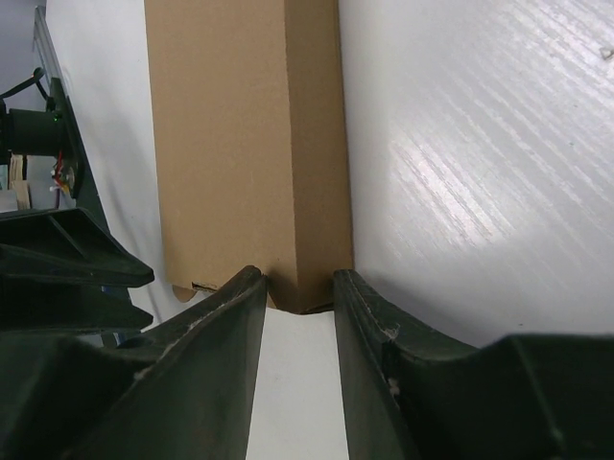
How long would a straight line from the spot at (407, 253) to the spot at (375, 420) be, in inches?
3.1in
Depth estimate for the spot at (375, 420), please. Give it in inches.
2.9in
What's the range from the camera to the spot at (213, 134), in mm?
180mm
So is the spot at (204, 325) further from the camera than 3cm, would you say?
Yes
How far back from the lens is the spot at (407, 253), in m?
0.142m
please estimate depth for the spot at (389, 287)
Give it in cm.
14.9cm
